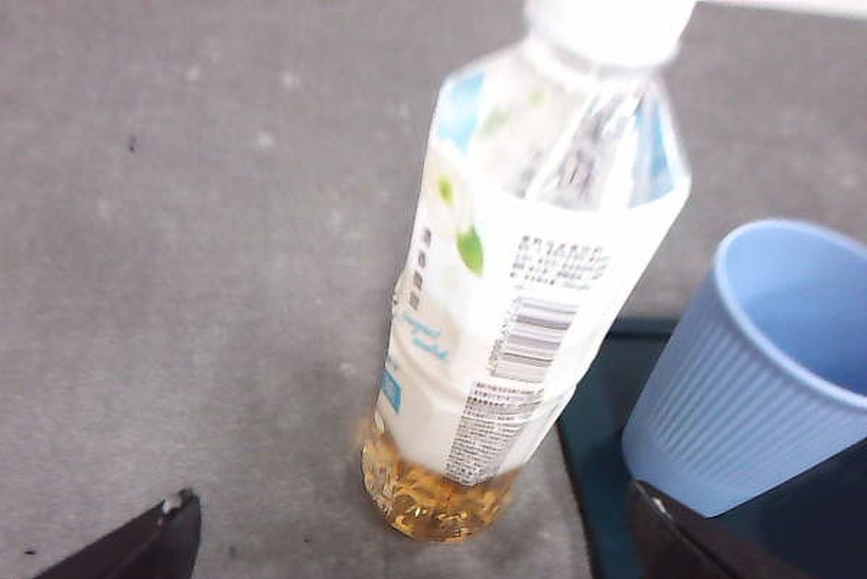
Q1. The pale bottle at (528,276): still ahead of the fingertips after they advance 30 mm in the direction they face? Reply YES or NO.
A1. YES

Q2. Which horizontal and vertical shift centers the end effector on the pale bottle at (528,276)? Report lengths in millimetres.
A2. right: 25 mm, up: 33 mm

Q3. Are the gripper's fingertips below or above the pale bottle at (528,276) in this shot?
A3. below

